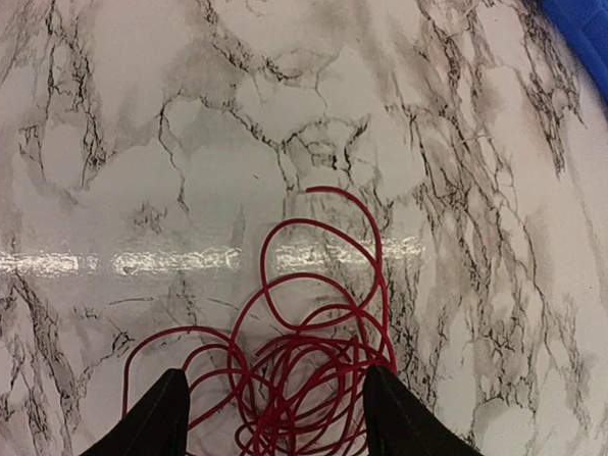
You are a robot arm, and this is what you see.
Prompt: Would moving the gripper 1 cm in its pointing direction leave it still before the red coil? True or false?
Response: True.

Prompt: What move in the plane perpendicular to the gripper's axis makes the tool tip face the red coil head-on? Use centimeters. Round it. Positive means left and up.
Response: (-1, -7)

